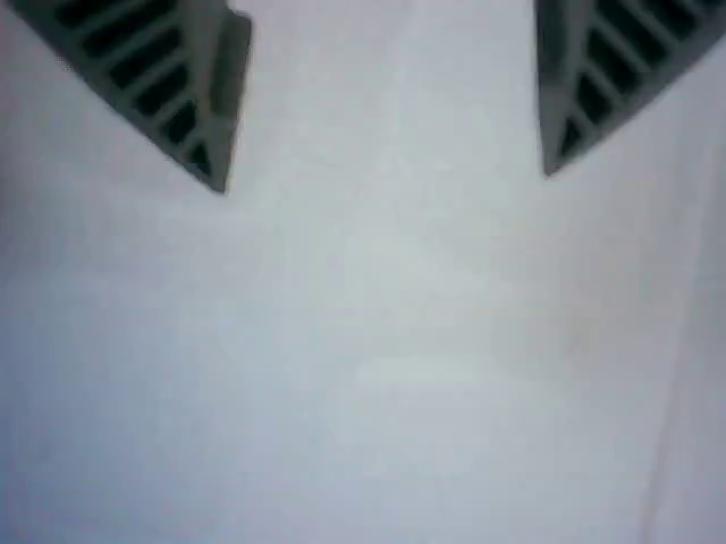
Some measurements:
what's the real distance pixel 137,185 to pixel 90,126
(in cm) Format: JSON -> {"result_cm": 2.7}
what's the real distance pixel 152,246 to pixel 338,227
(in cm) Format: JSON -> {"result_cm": 6.8}
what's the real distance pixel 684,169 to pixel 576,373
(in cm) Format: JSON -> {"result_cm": 9.9}
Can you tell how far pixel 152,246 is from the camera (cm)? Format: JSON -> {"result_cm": 18.7}
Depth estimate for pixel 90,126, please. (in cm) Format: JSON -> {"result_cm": 18.7}
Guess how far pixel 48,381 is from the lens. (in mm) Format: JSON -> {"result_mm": 179}
